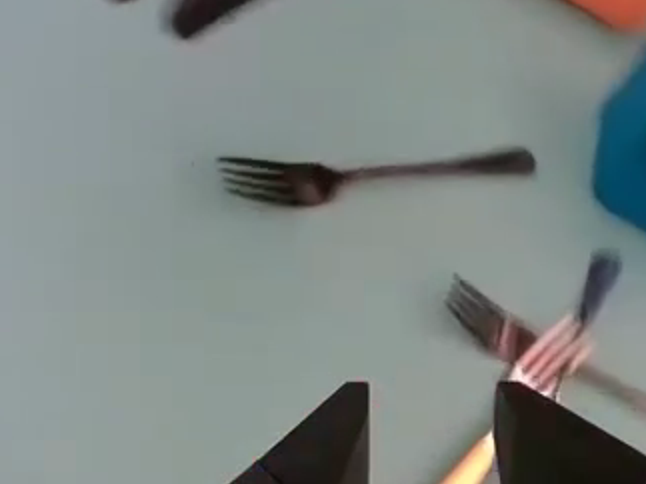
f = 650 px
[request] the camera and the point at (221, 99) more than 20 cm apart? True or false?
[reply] True.
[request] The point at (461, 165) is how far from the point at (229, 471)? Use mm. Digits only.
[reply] 225
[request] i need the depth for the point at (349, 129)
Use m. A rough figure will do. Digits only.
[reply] 0.37
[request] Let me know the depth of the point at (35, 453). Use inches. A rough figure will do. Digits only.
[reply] 10
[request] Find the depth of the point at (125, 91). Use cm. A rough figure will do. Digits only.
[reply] 33
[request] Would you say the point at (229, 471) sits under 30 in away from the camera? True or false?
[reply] True.
